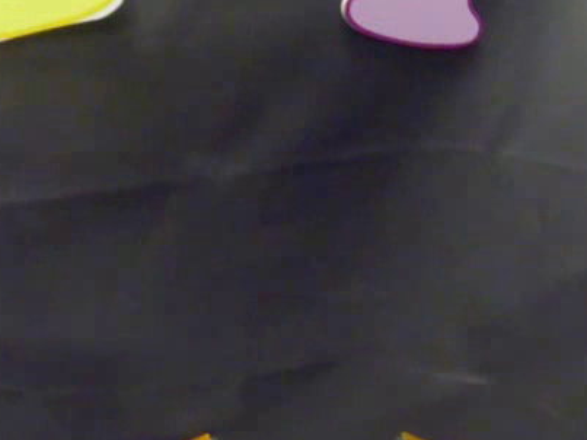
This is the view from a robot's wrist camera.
The estimated depth of the spot at pixel 360,415 from the camera is 0.615 m.
The z-distance from the camera to the spot at pixel 472,171 is 0.438 m.
Of the spot at pixel 92,383 and the spot at pixel 139,80, the one in front from the camera's view is the spot at pixel 139,80.
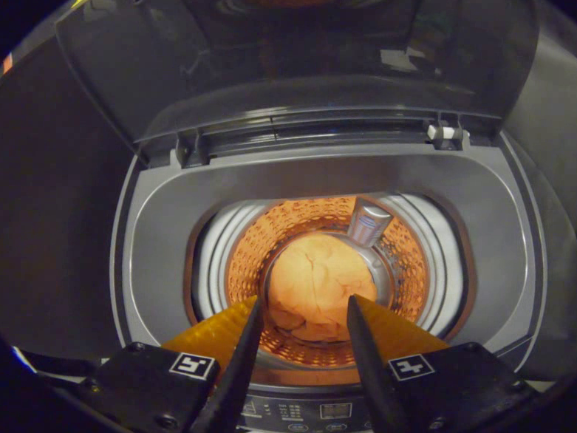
The estimated depth of the grey top-loading washing machine at 496,234 from the camera is 0.149 m.
The z-distance from the camera to the spot at pixel 266,179 is 0.199 m.
Of the spot at pixel 481,179 and the spot at pixel 183,341, the one in front from the camera's view is the spot at pixel 183,341.
